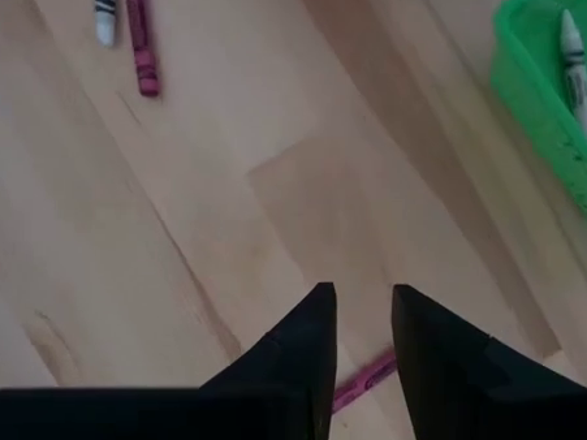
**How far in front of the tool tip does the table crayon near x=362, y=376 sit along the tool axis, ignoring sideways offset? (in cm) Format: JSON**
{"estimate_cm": 7.4}

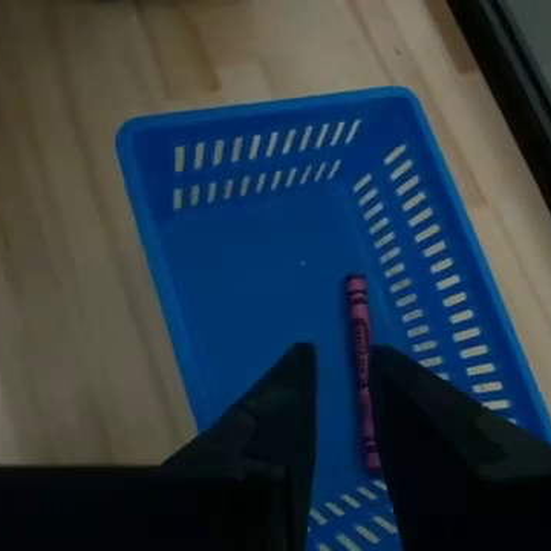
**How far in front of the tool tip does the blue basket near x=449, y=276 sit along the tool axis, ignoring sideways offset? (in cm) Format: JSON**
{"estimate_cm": 8.3}

